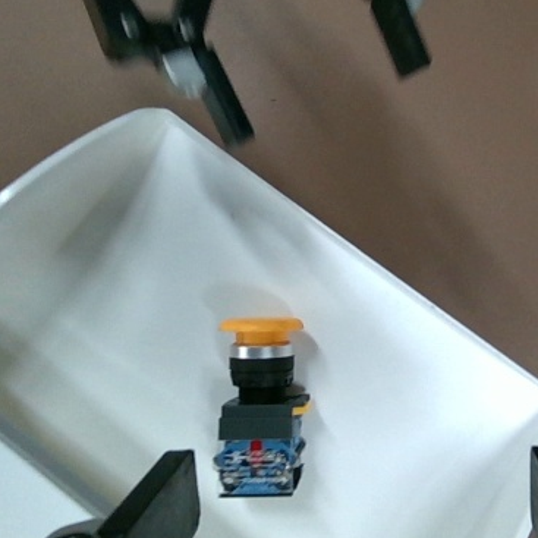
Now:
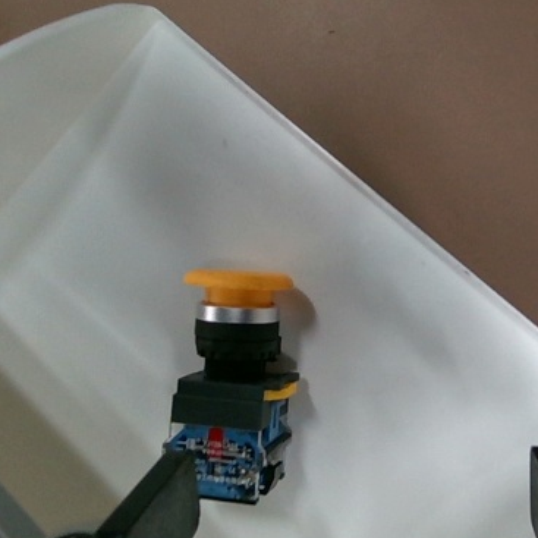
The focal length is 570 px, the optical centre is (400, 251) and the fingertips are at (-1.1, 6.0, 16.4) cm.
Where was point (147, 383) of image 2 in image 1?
[178, 416]
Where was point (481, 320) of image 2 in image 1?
[446, 342]
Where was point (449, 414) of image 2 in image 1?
[427, 415]
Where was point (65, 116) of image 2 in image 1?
[98, 202]
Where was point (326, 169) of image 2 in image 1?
[317, 233]
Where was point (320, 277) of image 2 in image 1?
[321, 319]
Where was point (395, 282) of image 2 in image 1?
[379, 318]
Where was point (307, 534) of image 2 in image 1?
[323, 520]
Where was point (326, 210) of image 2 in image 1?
[321, 266]
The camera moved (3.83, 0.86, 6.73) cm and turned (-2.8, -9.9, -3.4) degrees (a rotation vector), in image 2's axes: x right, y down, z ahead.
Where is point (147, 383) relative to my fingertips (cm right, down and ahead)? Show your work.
Same point in image 1: (178, 416)
Lens distortion: small
Without the rotation = (178, 416) rotated by (2.8, 9.9, 3.4) degrees = (279, 369)
Parallax in x = 279 - 147 = 132 px
Pixels from centre = 279 - 400 = -121 px
Depth = (focal length · move right - pixels from centre · move ahead) / parallax = (570 · 3.83 - (-121) · 6.73) / 132 = (2183.1 - (-814.33)) / 132 = 2997.43 / 132 = 22.7 cm
Right of the camera = (x - centre x) · depth / focal length = (147 - 400) · 22.7 / 570 = -10.1 cm
Down from the camera = (y - centre y) · depth / focal length = (383 - 251) · 22.7 / 570 = 5.3 cm
From the fingertips = (right, down, depth) - fingertips = (-10.1, 5.3, 22.7) - (-1.1, 6.0, 16.4) = (-9.0, -0.7, 6.3) cm
Between the fingers? no
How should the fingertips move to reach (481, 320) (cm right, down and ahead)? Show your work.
Same point in image 1: (446, 342)
Lens distortion: small
Without the rotation = (446, 342) rotated by (2.8, 9.9, 3.4) degrees = (542, 321)
Parallax in x = 542 - 481 = 61 px
Pixels from centre = 542 - 400 = 142 px
Depth = (focal length · move right - pixels from centre · move ahead) / parallax = (570 · 3.83 - 142 · 6.73) / 61 = (2183.1 - 955.66) / 61 = 1227.44 / 61 = 20.1 cm
Right of the camera = (x - centre x) · depth / focal length = (481 - 400) · 20.1 / 570 = 2.9 cm
Down from the camera = (y - centre y) · depth / focal length = (320 - 251) · 20.1 / 570 = 2.4 cm
From the fingertips = (right, down, depth) - fingertips = (2.9, 2.4, 20.1) - (-1.1, 6.0, 16.4) = (4.0, -3.6, 3.7) cm
Between the fingers? no
